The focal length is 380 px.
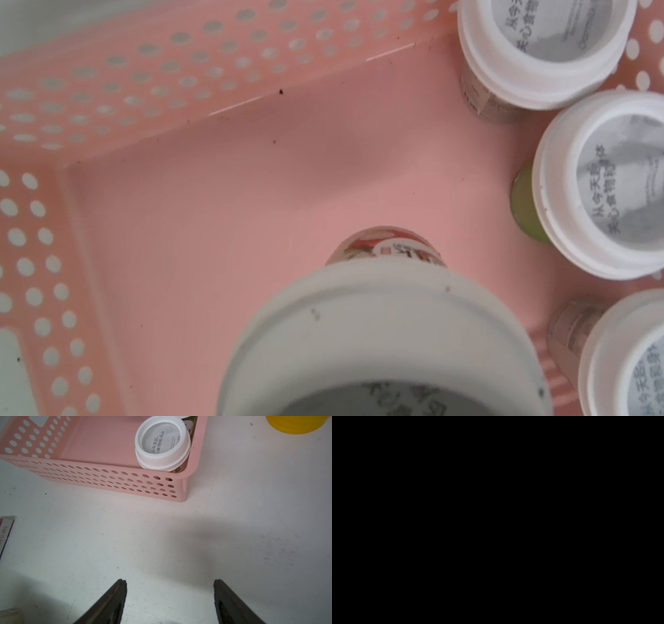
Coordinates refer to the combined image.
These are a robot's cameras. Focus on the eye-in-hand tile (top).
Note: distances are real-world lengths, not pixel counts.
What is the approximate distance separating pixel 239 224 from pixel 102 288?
3.56 inches

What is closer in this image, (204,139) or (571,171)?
(571,171)

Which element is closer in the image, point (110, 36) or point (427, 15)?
point (110, 36)

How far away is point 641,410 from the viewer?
0.421ft

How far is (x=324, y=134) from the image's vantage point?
9.20 inches

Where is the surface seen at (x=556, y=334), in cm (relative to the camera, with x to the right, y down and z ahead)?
(12.5, 6.5, 19.0)

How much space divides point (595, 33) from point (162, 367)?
276 mm

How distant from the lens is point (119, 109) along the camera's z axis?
219 mm

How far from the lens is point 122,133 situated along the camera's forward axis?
24.2cm

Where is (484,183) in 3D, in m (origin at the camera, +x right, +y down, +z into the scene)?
(0.092, -0.013, 0.215)

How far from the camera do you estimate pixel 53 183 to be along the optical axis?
251mm

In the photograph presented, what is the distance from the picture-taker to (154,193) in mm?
249

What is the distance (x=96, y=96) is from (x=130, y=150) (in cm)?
5.2

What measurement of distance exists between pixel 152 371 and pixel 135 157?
0.121 meters

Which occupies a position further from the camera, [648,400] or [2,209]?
[2,209]

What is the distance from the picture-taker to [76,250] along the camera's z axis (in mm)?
249

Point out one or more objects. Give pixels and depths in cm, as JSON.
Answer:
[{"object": "basket floor", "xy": [236, 175], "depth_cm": 24.1}]

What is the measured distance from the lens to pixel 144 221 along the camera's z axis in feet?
0.817
